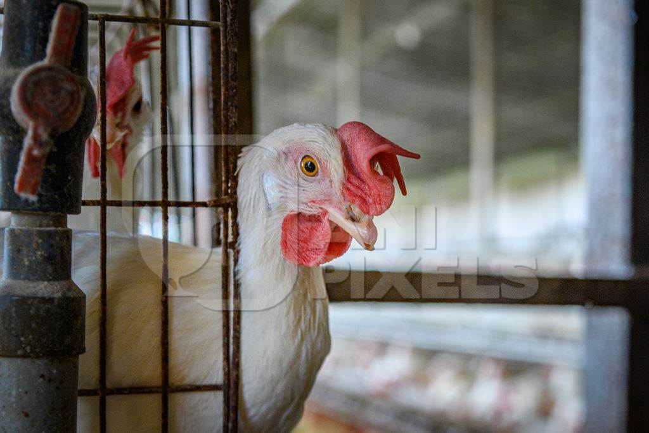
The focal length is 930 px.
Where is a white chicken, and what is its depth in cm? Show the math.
Pixel: (117, 131)
Edges: (96, 228), (133, 30)
Span in the image = sqrt((133 - 96)**2 + (228 - 30)**2) = 201 px
True span ~ 15.1 cm
Depth = focal length * true span / span in the image = 930 * 15.1 / 201 = 69.9 cm
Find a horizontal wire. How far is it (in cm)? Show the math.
Pixel: (163, 203)
Edges: (81, 203), (236, 200)
Span in the image = sqrt((236 - 81)**2 + (203 - 200)**2) = 155 px
True span ~ 7.5 cm
Depth = focal length * true span / span in the image = 930 * 7.5 / 155 = 45.0 cm
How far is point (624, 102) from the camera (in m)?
0.674
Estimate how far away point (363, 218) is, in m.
0.452
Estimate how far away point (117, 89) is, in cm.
69.0
